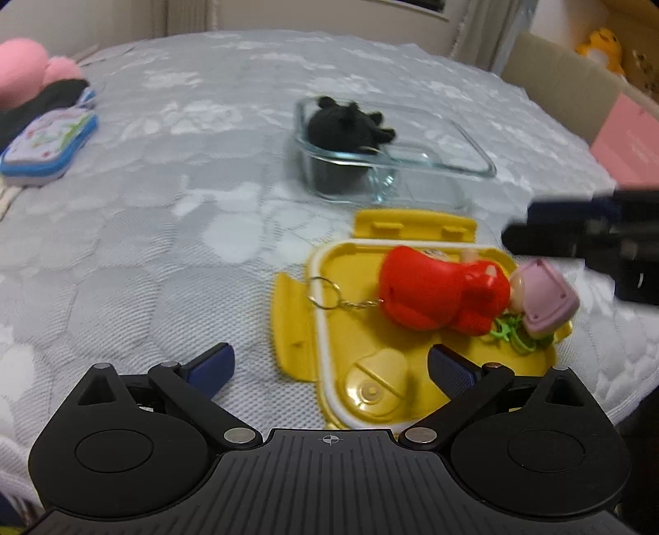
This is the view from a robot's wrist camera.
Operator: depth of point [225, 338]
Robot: 17.0 cm.
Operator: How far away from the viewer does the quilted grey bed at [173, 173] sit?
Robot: 26.4 cm.
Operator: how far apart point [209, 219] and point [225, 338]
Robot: 10.5 cm.
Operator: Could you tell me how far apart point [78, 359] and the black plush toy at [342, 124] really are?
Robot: 26.9 cm.
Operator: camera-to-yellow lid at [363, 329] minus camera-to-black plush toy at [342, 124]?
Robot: -5.7 cm.
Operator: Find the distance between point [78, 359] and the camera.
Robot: 14.1 cm.
